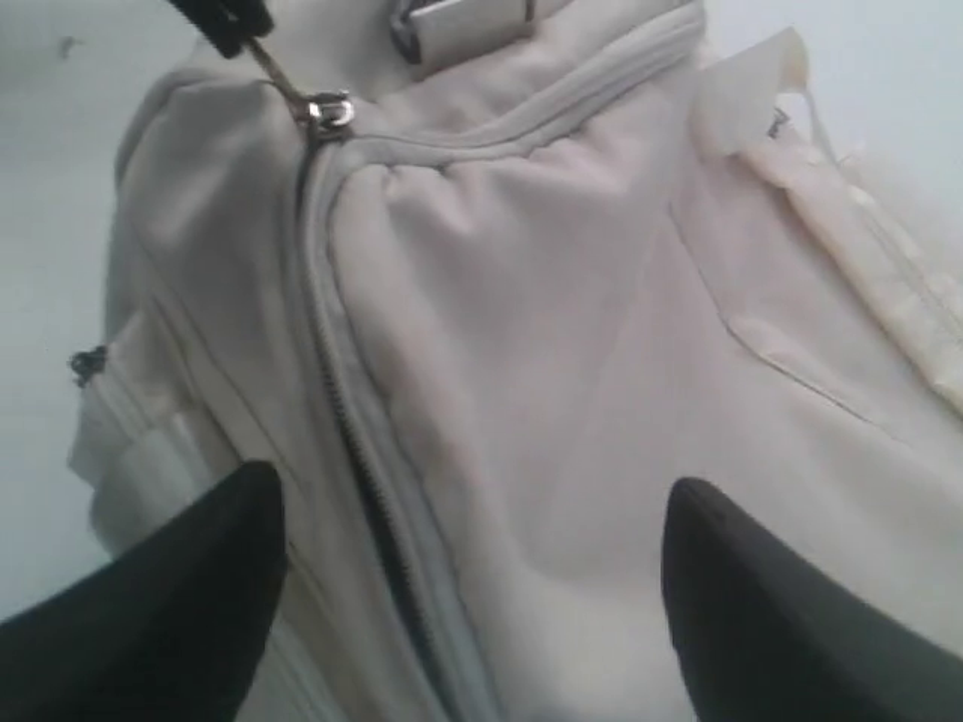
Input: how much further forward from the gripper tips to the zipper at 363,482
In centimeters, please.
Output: 4.7 cm
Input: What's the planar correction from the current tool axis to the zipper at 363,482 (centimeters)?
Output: Left by 2.6 cm; down by 2.0 cm
